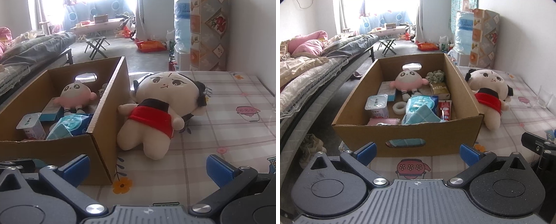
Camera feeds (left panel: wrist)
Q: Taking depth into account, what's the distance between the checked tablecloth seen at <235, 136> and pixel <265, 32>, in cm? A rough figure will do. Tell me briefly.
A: The distance of the checked tablecloth seen at <235, 136> from pixel <265, 32> is about 43 cm.
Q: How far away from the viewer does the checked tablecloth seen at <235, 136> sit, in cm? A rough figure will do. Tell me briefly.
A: The checked tablecloth seen at <235, 136> sits 34 cm from the camera.
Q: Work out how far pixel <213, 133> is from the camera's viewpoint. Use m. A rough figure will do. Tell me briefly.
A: The distance between the lens and pixel <213, 133> is 0.36 m.
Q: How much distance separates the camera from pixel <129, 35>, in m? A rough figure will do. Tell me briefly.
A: Pixel <129, 35> has a depth from the camera of 3.25 m.
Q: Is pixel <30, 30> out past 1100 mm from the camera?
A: Yes
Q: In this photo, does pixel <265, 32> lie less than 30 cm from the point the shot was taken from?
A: No
